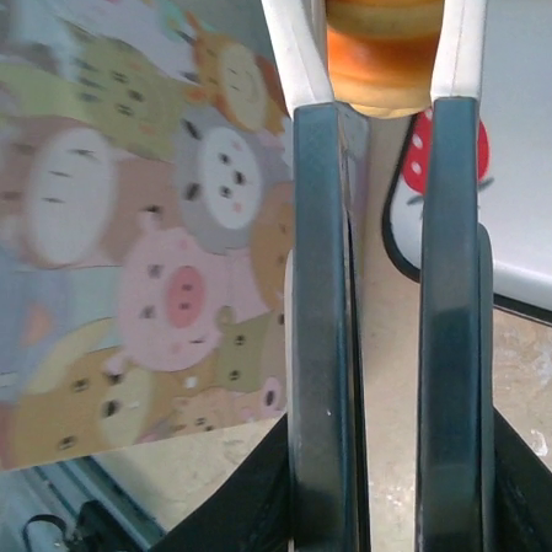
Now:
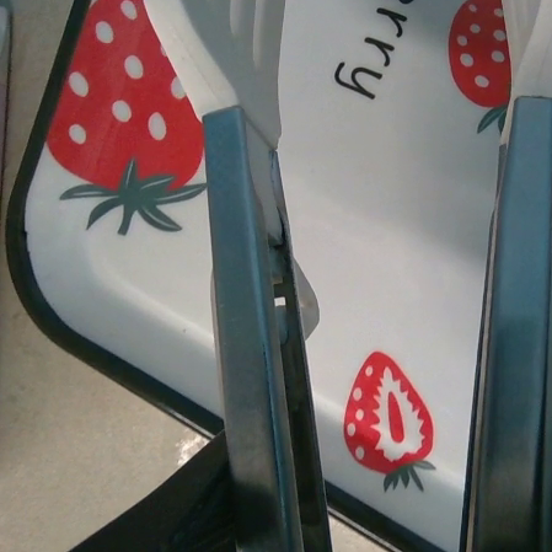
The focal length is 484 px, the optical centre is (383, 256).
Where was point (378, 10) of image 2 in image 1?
out of view
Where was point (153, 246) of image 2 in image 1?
hidden
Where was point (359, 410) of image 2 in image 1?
out of view
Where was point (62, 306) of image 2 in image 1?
[412, 261]
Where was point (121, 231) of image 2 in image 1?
hidden
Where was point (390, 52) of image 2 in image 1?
out of view
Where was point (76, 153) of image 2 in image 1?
[415, 178]
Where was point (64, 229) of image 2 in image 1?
[409, 221]
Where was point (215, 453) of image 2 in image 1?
on the gripper
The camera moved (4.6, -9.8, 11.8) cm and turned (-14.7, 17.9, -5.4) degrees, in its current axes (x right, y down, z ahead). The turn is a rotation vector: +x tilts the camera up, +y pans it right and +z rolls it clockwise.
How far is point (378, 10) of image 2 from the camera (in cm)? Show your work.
Same point in image 1: out of view, so can't triangulate
Depth by eye ≈ 15.5 cm
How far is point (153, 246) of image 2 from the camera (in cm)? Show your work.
Same point in image 1: hidden, so can't triangulate
Depth by eye ≈ 17.9 cm
